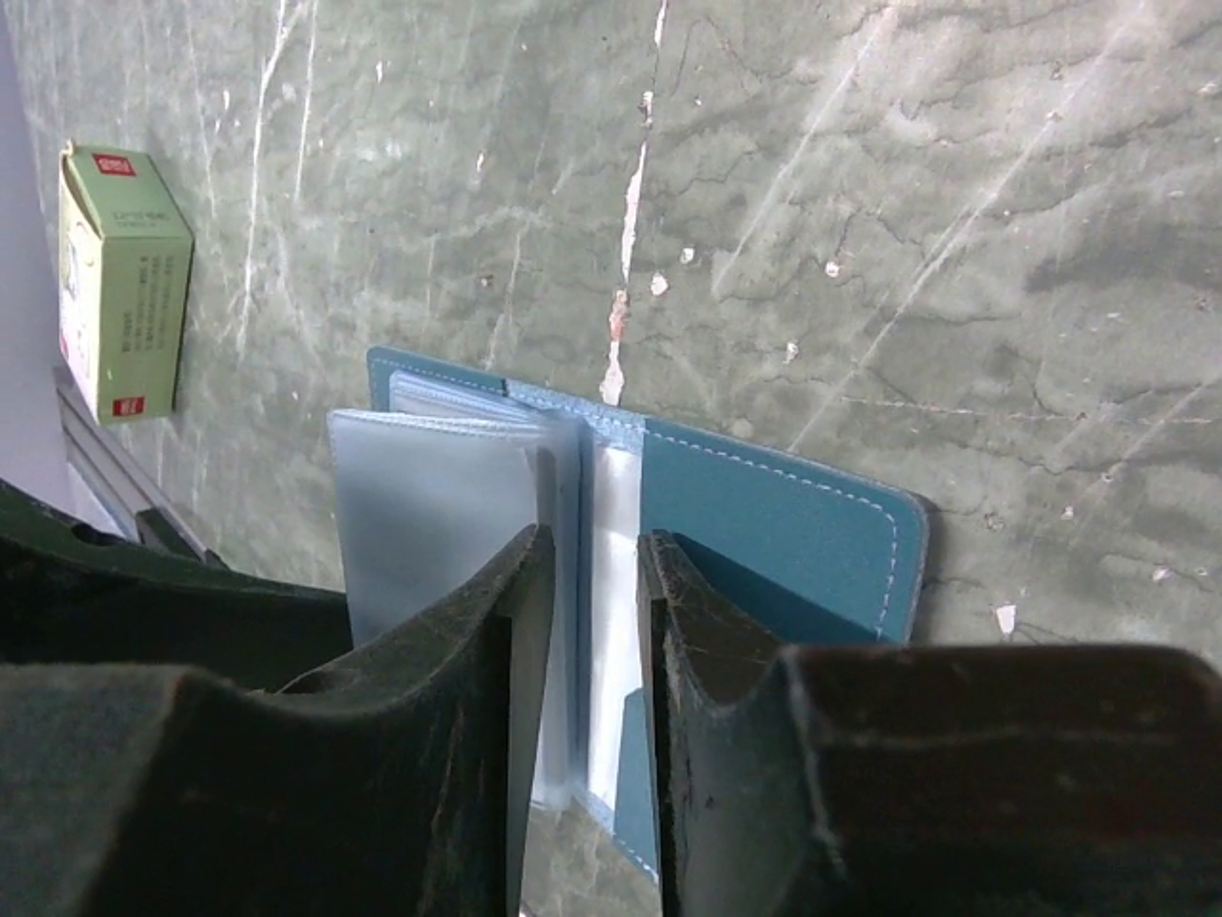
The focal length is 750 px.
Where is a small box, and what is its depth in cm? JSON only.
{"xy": [125, 277], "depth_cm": 29.6}
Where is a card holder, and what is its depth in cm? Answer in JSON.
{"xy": [783, 516], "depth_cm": 13.0}
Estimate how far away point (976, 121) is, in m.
0.099
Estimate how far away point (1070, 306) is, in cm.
9.6
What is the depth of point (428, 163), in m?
0.183
